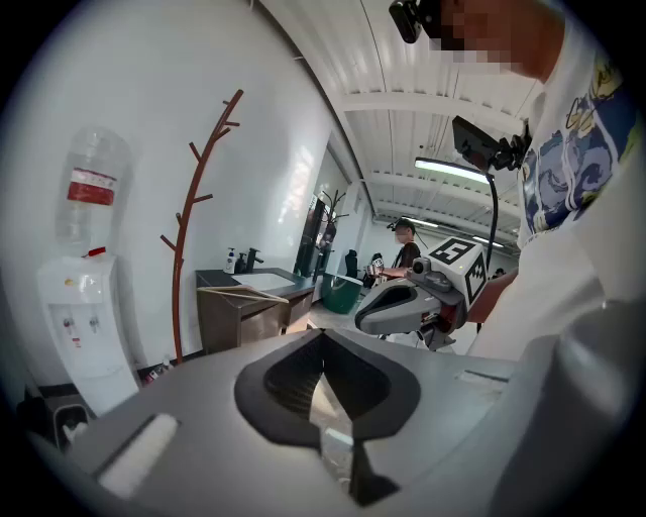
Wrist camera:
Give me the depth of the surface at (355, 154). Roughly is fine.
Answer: 229 cm from the camera.
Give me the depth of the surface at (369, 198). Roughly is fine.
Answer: 400 cm from the camera.
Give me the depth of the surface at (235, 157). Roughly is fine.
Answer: 81 cm from the camera.
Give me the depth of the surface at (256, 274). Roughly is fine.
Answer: 112 cm from the camera.
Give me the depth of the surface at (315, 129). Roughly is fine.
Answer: 139 cm from the camera.
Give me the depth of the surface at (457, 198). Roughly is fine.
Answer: 254 cm from the camera.
